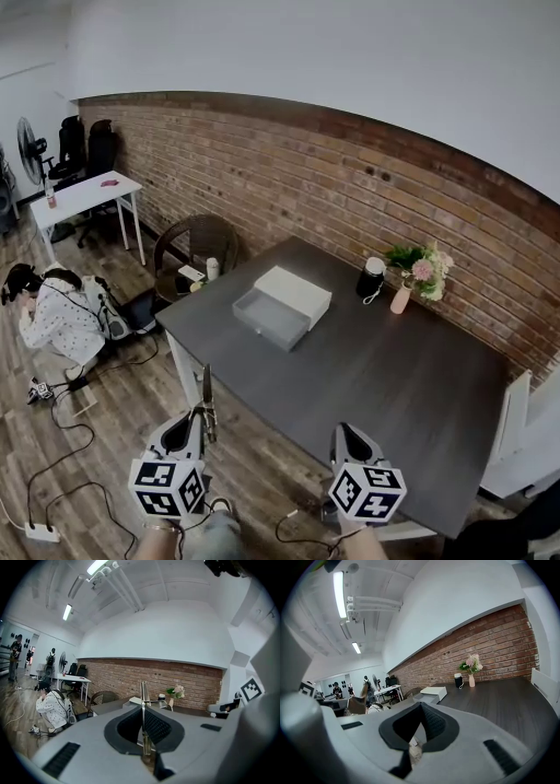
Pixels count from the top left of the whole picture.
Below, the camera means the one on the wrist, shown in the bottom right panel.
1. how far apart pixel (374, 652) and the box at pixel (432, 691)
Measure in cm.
Roughly 513 centimeters.
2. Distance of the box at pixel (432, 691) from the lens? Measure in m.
Roughly 0.62 meters.
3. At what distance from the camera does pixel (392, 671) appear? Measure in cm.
Roughly 341 centimeters.
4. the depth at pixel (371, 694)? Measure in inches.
Roughly 119 inches.
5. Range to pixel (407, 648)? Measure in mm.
Roughly 1419 millimeters.
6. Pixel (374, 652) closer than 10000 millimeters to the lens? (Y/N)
Y.
